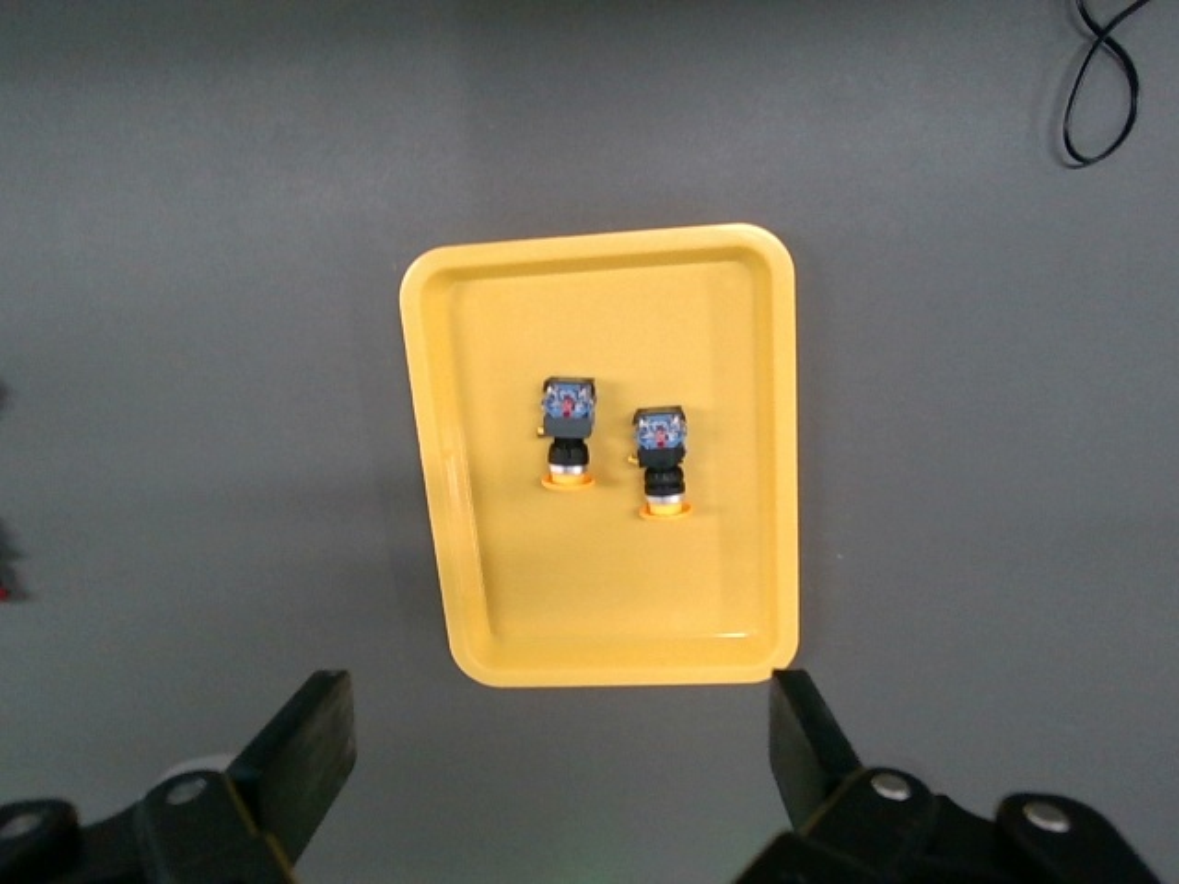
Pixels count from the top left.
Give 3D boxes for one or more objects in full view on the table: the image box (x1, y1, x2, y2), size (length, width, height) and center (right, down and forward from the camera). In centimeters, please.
yellow tray: [402, 225, 798, 687]; [33.1, 26.2, 2.9]; [1.3, 2.2, 52.0] cm

